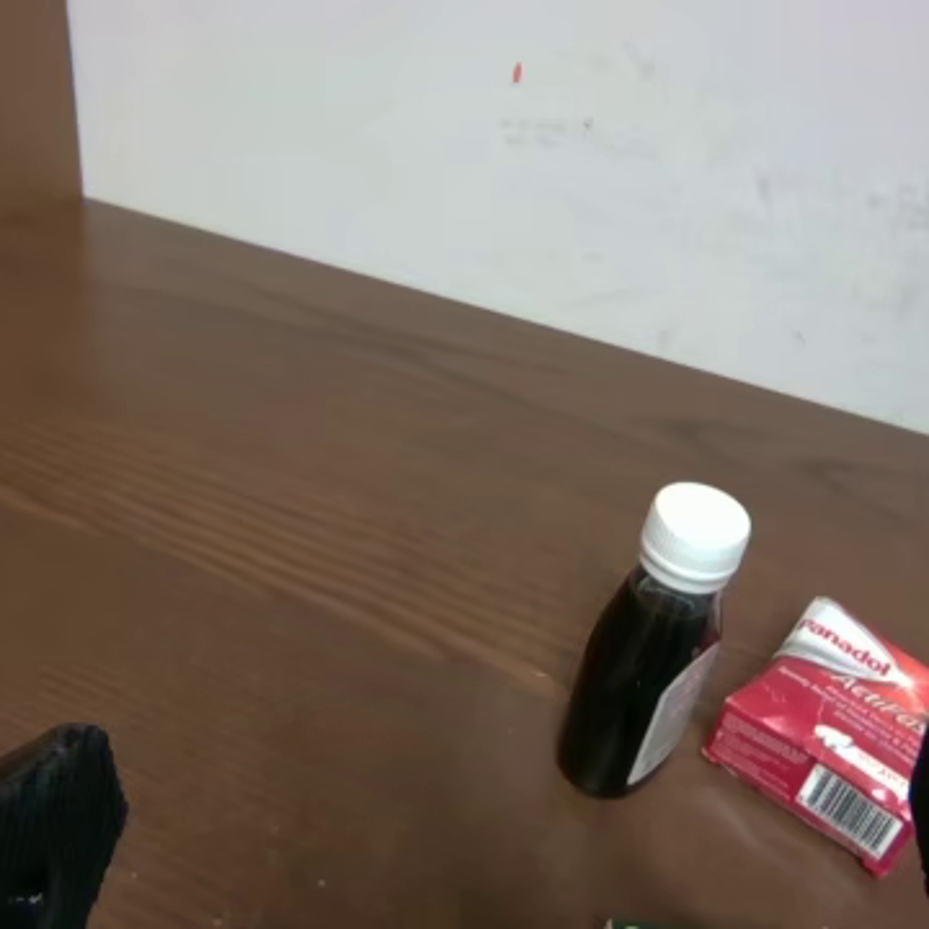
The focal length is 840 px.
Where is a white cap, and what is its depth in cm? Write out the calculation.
Location: (692, 540)
Opposite edges: (677, 589), (711, 489)
Apparent size = sqrt((711 - 677)^2 + (589 - 489)^2) = 106 px
Physical size: about 3.2 cm
Distance from the camera = focal length * physical size / apparent size = 840 * 3.2 / 106 = 25.4 cm
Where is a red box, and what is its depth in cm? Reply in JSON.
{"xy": [819, 731], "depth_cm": 28.6}
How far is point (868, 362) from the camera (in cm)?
57.0
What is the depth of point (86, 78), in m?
0.64
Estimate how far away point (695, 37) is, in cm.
51.0
